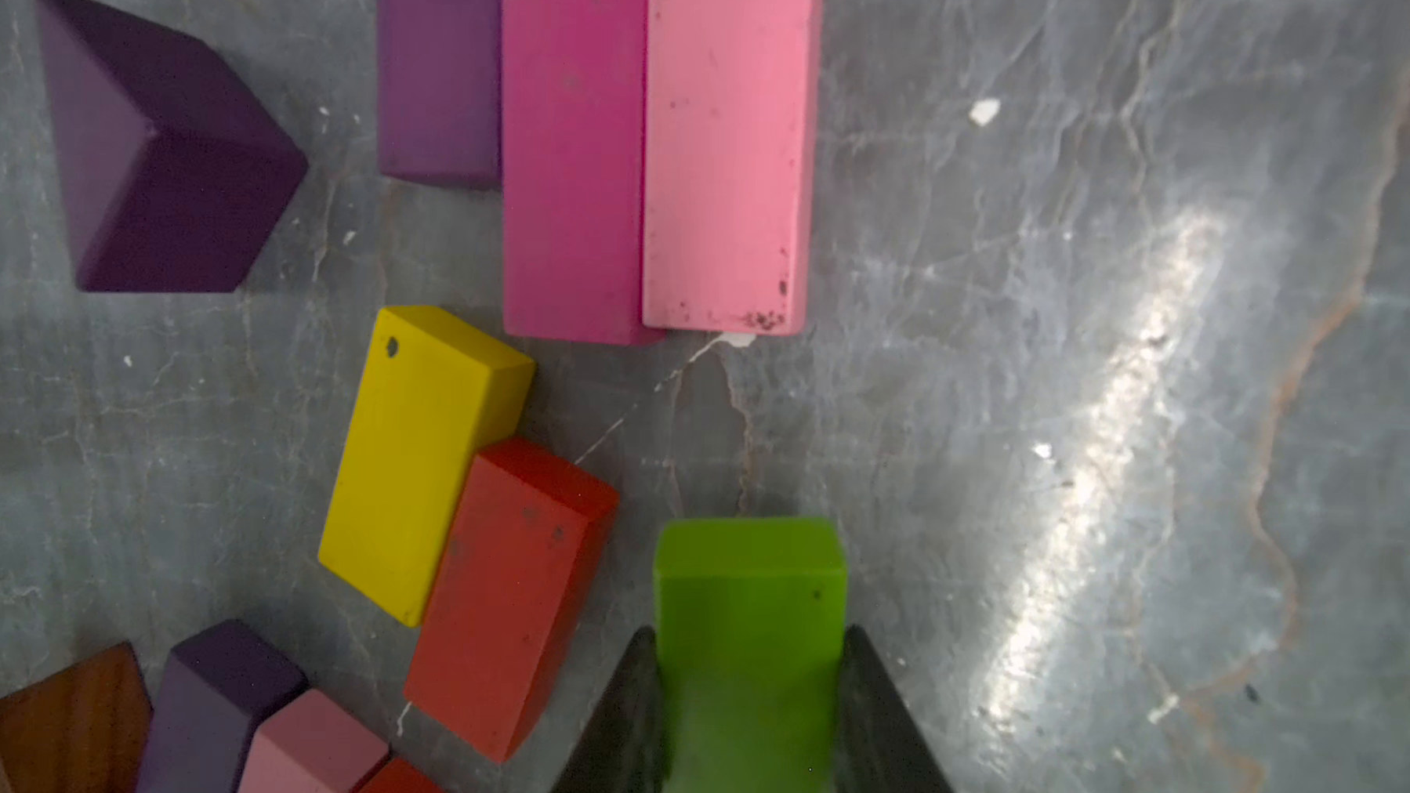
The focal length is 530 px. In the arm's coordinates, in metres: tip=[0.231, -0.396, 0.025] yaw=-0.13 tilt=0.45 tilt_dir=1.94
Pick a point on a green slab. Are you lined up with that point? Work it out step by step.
Green slab: pixel (748, 578)
Going straight down, the gripper lands at: (746, 651)
Error right in the picture ≈ 0.003 m
Error up in the picture ≈ 0.020 m
Picture right, in the arm's axes = (cos(yaw), sin(yaw)) = (cos(-0.13), sin(-0.13)) = (0.992, -0.130)
Picture up, in the arm's axes = (-sin(yaw), cos(yaw)) = (0.130, 0.992)
Move = error right × picture right + error up × picture up = 0.003 × (0.992, -0.130) + 0.020 × (0.130, 0.992) = (0.006, 0.019) m
New position = tip + move = (0.231, -0.396) + (0.006, 0.019) = (0.237, -0.377) m
Length of the move = √(0.006² + 0.019²) = 0.01992 m
Lined up (within 0.02 m)? 0.01992 < 0.02, so yes
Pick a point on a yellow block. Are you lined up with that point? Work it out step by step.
Yellow block: pixel (446, 382)
Going straight down, the gripper lands at: (746, 651)
Error right in the picture ≈ -0.063 m
Error up in the picture ≈ 0.044 m
Picture right, in the arm's axes = (cos(yaw), sin(yaw)) = (cos(-0.13), sin(-0.13)) = (0.992, -0.130)
Picture up, in the arm's axes = (-sin(yaw), cos(yaw)) = (0.130, 0.992)
Move = error right × picture right + error up × picture up = -0.063 × (0.992, -0.130) + 0.044 × (0.130, 0.992) = (-0.057, 0.052) m
New position = tip + move = (0.231, -0.396) + (-0.057, 0.052) = (0.174, -0.344) m
Length of the move = √((-0.057)² + 0.052²) = 0.077 m
Lined up (within 0.02 m)? 0.077 ≥ 0.02, so no
